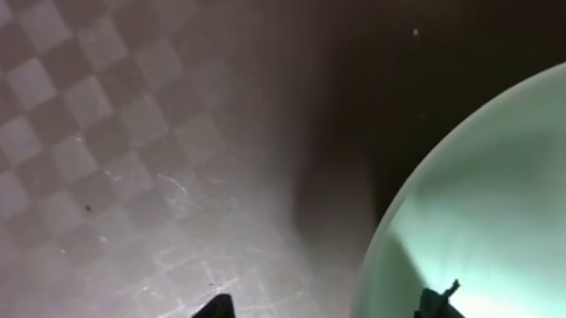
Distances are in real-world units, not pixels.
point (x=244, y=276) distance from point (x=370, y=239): 42 mm
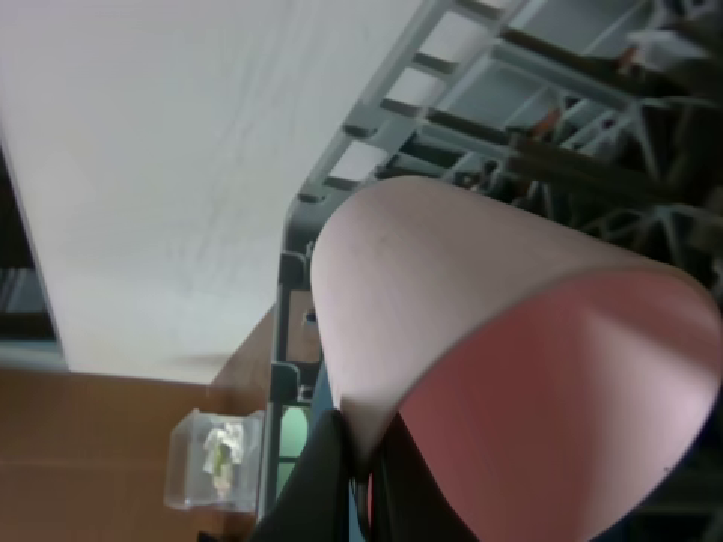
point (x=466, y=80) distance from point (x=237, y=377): 874 mm
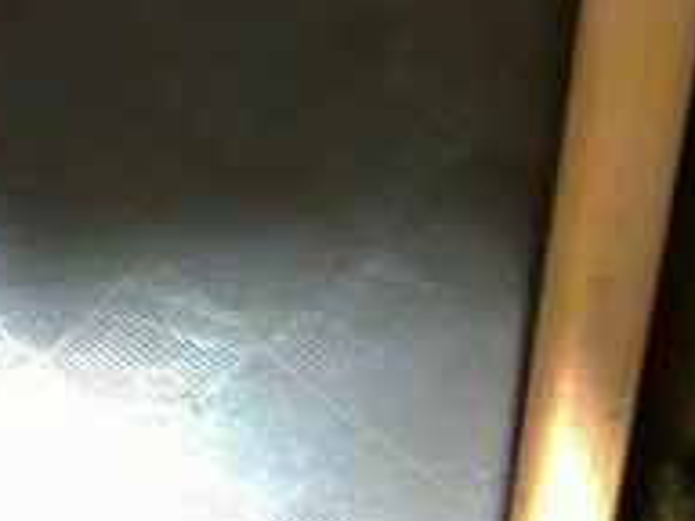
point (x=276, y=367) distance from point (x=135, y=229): 17 mm
